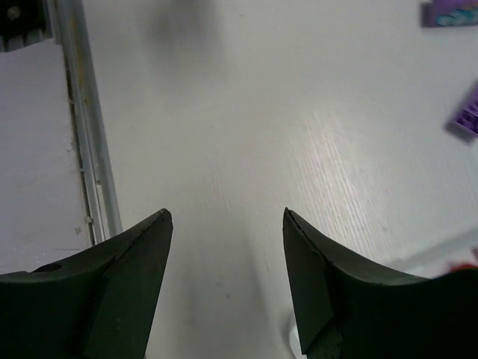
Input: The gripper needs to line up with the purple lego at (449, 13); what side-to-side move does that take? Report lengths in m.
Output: 0.218 m to the right
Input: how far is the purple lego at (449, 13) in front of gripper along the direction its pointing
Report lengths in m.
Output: 0.240 m
